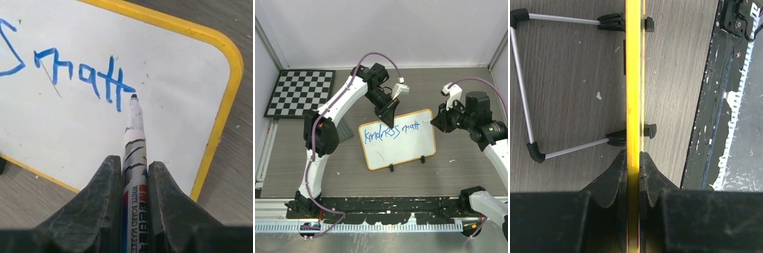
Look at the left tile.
- further back: the marker at [135, 128] or the whiteboard at [31, 128]: The whiteboard
- depth at the spot at [97, 219]: 9 cm
- camera range to the spot at [200, 69]: 19 cm
